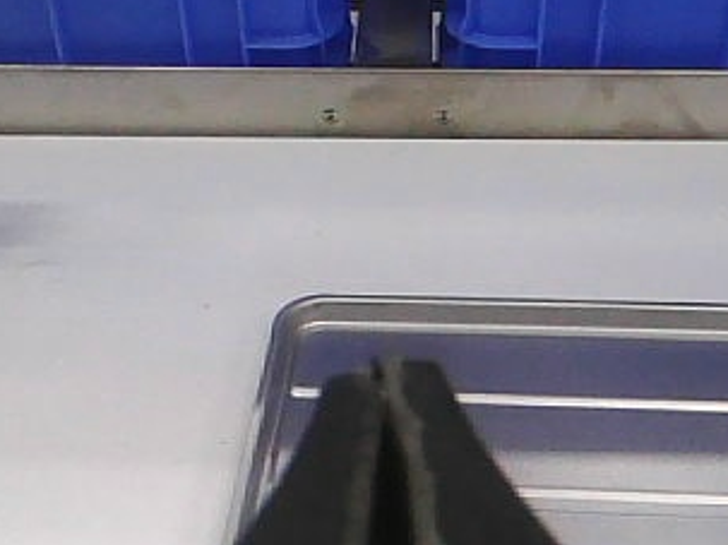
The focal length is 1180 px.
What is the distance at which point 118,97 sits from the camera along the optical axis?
0.590 metres

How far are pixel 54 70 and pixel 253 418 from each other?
0.861 ft

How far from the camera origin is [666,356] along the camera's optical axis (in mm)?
432

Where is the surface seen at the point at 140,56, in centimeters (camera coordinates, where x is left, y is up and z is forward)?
(11.3, 10.9, 58.8)

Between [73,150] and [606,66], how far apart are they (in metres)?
0.266

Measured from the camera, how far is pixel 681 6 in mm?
552

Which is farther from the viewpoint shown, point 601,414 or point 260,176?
point 260,176

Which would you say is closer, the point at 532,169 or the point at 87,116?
the point at 532,169

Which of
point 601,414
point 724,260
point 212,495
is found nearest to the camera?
point 212,495

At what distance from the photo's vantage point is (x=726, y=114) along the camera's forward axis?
577 millimetres

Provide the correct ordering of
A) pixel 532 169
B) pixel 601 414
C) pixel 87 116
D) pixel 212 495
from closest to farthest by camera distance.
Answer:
pixel 212 495, pixel 601 414, pixel 532 169, pixel 87 116

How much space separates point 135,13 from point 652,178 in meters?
0.261

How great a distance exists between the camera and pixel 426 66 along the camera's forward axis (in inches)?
22.86

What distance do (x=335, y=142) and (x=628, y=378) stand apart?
0.715ft

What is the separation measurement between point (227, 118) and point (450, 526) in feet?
1.713

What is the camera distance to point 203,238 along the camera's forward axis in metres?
0.510

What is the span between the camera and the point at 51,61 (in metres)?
0.591

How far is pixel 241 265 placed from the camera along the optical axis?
49.1cm

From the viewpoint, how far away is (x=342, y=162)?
566 millimetres

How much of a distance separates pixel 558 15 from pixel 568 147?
64 millimetres

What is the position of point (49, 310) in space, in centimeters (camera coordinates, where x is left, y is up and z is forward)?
(12.3, -1.5, 46.7)

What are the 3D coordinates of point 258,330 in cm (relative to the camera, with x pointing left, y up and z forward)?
(4.0, -2.2, 45.4)
